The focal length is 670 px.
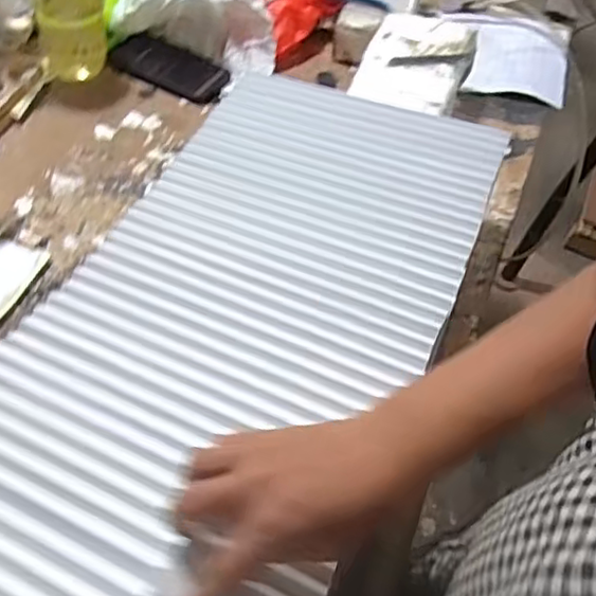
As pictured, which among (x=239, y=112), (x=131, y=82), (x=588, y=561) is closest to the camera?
(x=588, y=561)

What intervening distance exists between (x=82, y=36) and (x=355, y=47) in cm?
36.2

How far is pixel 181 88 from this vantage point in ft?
2.86

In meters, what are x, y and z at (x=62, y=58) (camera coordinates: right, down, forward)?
(-0.315, -0.321, 0.866)

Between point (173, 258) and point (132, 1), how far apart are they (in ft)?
1.21

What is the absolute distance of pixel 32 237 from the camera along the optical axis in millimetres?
700

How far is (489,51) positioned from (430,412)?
674 mm

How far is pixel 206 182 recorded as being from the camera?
0.78 m

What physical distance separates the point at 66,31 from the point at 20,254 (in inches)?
13.42

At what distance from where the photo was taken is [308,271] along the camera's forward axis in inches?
28.84

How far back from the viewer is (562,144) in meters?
1.63

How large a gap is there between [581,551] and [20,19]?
31.54 inches

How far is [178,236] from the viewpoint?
2.455 feet

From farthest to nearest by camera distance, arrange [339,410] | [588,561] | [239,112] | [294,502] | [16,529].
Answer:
[239,112] → [339,410] → [16,529] → [294,502] → [588,561]

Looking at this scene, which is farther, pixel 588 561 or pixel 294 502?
pixel 294 502

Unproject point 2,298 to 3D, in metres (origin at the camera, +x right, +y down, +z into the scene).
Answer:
(-0.289, 0.000, 0.644)

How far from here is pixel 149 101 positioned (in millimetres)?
833

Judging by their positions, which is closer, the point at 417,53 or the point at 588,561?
the point at 588,561

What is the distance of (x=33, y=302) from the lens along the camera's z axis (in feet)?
2.13

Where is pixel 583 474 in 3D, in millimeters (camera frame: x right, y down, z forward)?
(114, 70, 284)

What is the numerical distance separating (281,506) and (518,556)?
12.8cm

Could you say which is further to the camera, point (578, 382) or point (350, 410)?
point (350, 410)

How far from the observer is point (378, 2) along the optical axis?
0.90 m
